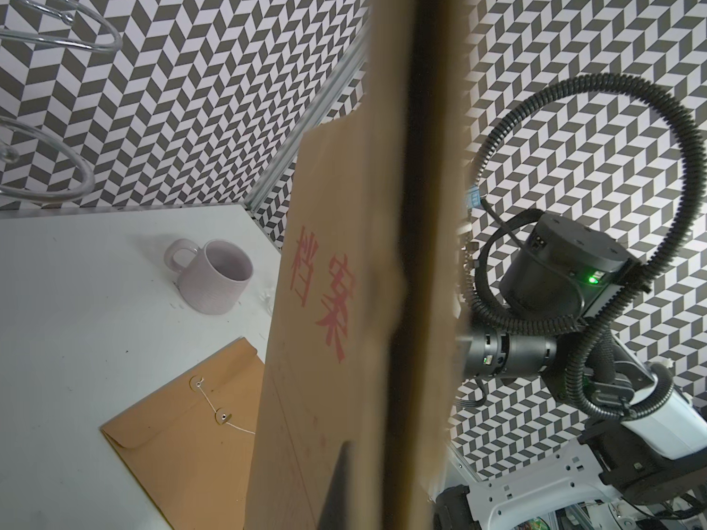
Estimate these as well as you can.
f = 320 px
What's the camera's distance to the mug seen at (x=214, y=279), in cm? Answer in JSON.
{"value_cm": 51.2}
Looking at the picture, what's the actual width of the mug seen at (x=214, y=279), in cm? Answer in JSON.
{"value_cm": 13.6}
